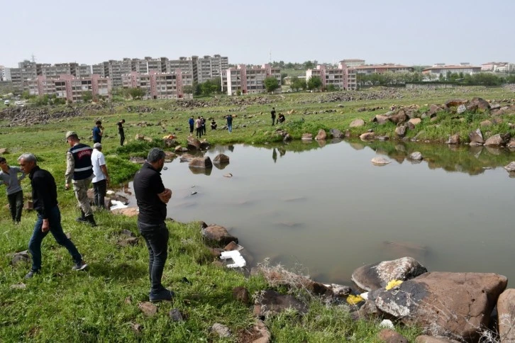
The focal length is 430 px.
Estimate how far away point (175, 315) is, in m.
6.549
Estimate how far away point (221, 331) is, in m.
6.430
